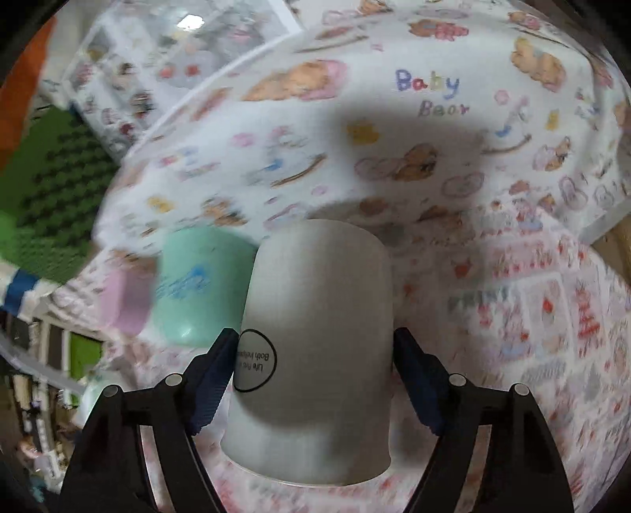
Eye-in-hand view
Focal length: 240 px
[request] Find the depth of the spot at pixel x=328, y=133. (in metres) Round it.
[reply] 0.11 metres or so.
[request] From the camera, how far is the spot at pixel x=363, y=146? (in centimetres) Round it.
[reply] About 12 centimetres from the camera.
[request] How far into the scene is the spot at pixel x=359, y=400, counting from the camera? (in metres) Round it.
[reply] Estimated at 0.08 metres.
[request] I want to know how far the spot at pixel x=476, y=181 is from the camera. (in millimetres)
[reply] It's 150 millimetres away.
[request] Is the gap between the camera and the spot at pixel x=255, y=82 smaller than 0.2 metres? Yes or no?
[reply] Yes
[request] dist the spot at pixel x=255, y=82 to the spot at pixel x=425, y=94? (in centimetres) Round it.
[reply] My estimate is 8 centimetres.
